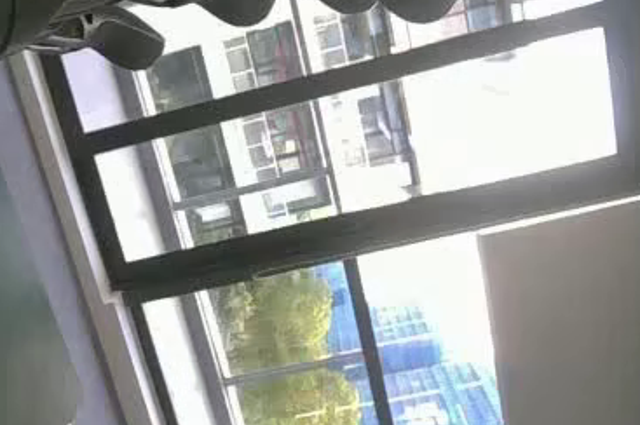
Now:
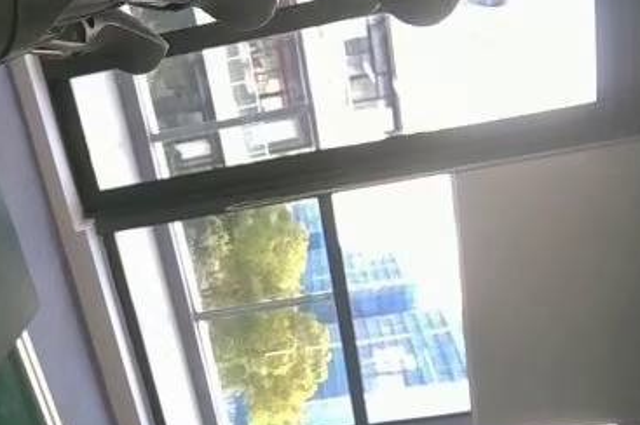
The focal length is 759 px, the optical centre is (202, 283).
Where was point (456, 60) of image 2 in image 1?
[471, 118]
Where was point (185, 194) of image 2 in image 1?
[210, 262]
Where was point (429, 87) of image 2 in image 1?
[447, 143]
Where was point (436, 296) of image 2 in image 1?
[466, 352]
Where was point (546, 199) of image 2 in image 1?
[572, 251]
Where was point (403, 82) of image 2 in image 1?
[417, 137]
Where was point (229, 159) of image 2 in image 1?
[250, 222]
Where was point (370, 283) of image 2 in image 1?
[397, 338]
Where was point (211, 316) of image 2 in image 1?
[240, 380]
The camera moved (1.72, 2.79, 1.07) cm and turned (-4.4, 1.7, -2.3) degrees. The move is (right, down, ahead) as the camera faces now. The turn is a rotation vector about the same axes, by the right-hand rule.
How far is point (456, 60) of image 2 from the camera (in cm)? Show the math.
Match in image 1: (471, 118)
Lens distortion: small
With the camera's turn undone = (471, 118) rotated by (4.4, -1.7, 2.3) degrees = (458, 69)
Parallax in y = 69 - 60 = 9 px, too small to triangulate
Depth: about 264.5 cm
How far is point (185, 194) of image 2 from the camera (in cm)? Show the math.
Match in image 1: (210, 262)
Lens distortion: small
With the camera's turn undone = (210, 262) rotated by (4.4, -1.7, 2.3) degrees = (189, 203)
Parallax in y = 203 - 194 = 9 px, too small to triangulate
Depth: about 283.6 cm
